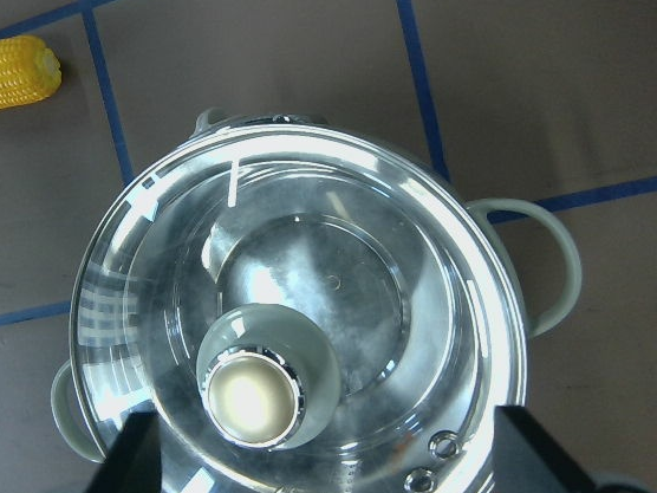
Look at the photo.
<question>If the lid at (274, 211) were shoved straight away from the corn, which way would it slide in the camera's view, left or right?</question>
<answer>right</answer>
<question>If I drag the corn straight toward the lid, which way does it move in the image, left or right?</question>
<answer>right</answer>
